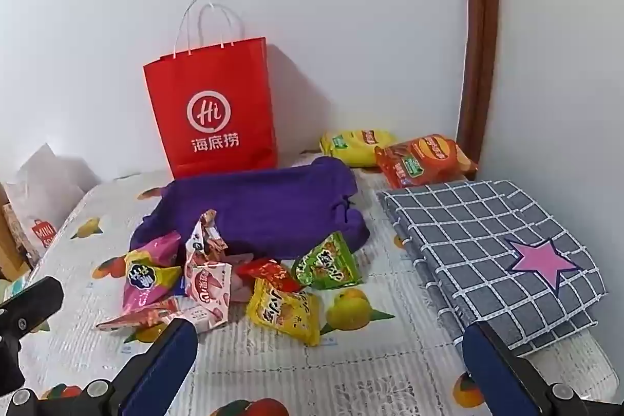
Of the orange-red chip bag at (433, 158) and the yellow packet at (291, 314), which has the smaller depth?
That's the yellow packet.
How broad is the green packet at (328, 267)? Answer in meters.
I'd put it at 0.070 meters.
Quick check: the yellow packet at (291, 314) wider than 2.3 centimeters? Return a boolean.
true
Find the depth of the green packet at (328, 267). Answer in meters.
0.370 meters, roughly.
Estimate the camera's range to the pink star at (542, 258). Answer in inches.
It's 14.5 inches away.
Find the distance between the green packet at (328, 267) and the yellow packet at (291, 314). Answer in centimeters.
Around 7.7 centimeters, point to point.
